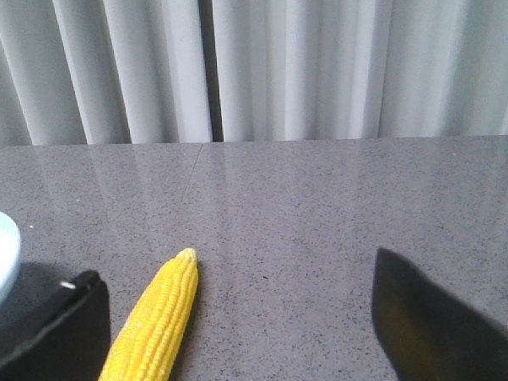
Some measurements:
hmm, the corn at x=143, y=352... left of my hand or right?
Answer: Left
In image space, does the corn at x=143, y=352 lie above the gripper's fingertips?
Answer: No
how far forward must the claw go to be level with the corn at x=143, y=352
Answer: 15.4 cm
